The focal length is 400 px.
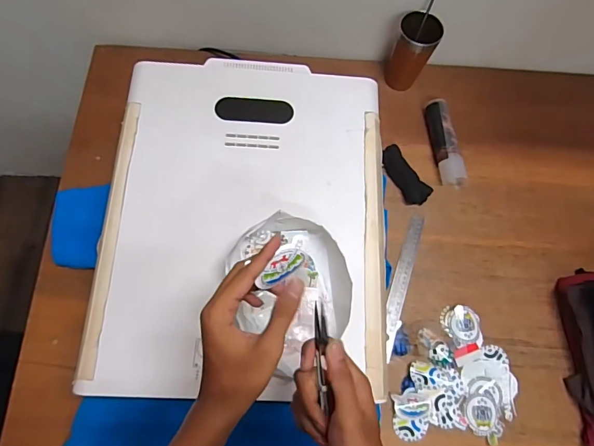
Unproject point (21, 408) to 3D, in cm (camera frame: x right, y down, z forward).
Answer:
(-42.5, 28.6, 62.4)

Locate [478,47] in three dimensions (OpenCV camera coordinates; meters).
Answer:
(0.487, -0.471, 1.086)

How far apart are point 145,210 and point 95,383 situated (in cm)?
23.6

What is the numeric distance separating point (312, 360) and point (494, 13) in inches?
41.09

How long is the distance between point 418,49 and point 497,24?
1.410 feet

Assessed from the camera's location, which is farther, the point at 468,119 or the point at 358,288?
the point at 468,119

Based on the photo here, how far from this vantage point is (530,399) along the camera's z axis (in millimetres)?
695

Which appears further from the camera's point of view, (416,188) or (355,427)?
(416,188)

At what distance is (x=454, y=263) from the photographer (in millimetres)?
761

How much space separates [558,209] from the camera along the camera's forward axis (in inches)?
32.41

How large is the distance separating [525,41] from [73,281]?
1.169 meters

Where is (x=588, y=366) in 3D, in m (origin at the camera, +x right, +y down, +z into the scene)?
(0.489, 0.240, 0.679)

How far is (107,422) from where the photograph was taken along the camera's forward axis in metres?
0.590

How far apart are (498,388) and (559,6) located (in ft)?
2.869

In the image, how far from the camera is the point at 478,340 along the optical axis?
714 millimetres

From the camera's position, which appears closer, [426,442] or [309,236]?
[309,236]

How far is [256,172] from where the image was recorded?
614 millimetres

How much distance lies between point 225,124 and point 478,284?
21.12 inches

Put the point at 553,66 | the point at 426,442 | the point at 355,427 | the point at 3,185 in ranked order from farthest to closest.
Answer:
the point at 3,185, the point at 553,66, the point at 426,442, the point at 355,427

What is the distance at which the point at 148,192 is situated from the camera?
1.937ft

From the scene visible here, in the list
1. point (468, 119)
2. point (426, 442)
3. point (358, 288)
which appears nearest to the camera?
point (358, 288)

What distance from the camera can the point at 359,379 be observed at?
375mm

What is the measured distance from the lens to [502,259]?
772mm
